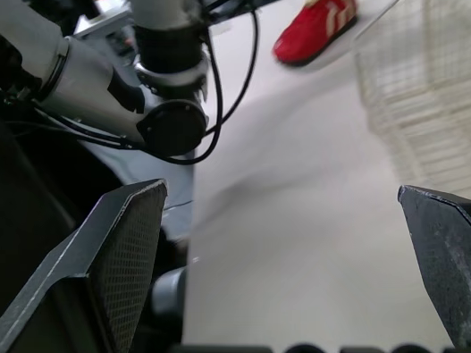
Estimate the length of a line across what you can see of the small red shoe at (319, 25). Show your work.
Actual size: about 6.4 cm
Endpoints: (303, 7), (333, 41)
Size in pixels = sqrt((333 - 303)^2 + (41 - 7)^2) = 45 px
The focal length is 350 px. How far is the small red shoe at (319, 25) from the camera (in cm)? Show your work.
Depth = focal length * actual size / size in pixels = 350 * 6.4 / 45 = 49.8 cm
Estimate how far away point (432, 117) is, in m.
0.339
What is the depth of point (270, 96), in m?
0.476
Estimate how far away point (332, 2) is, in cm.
49.6
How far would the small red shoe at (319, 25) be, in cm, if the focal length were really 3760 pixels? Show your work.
Depth = focal length * actual size / size in pixels = 3760 * 6.4 / 45 = 534.8 cm
